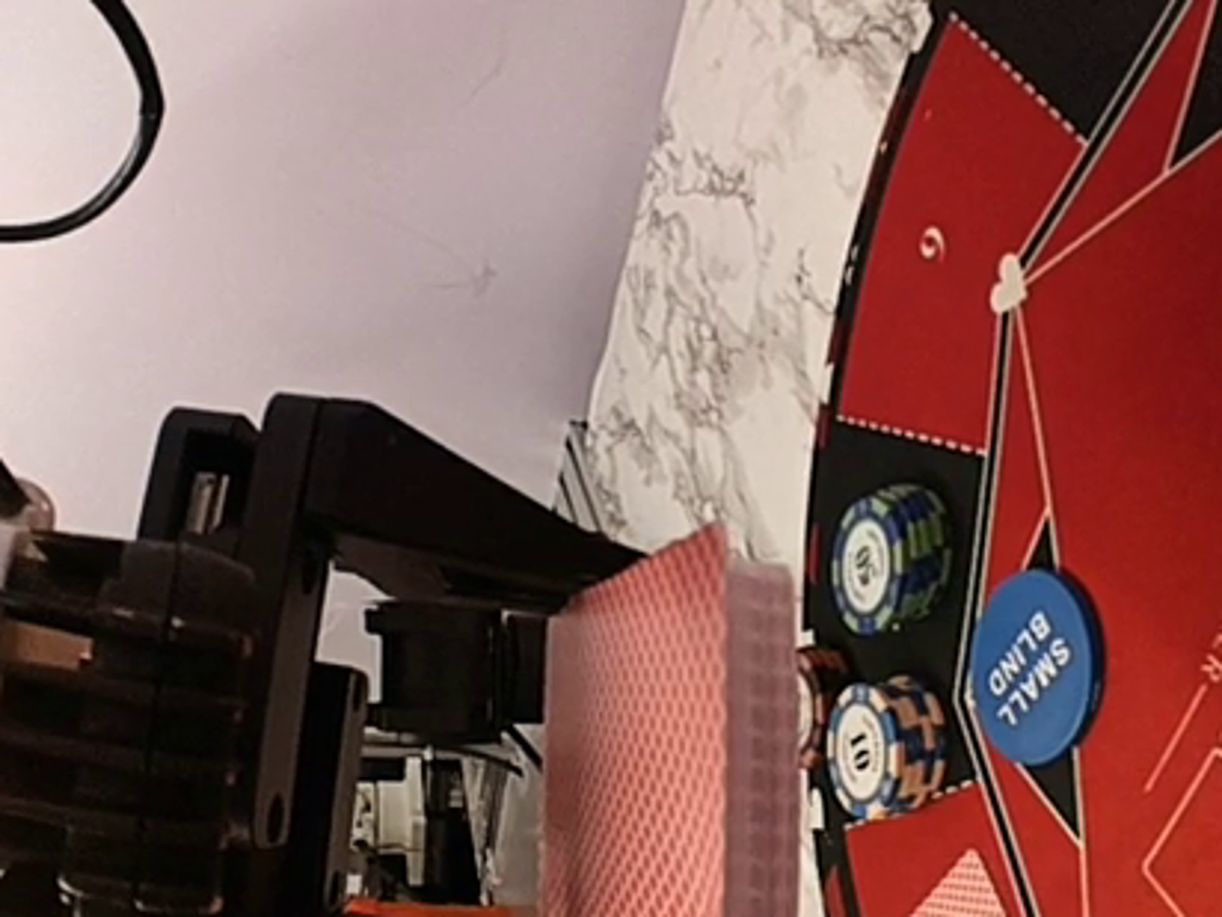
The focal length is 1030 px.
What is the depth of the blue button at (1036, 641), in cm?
25.6
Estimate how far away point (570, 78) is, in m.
0.61
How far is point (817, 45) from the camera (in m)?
0.40
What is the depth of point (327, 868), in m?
0.18
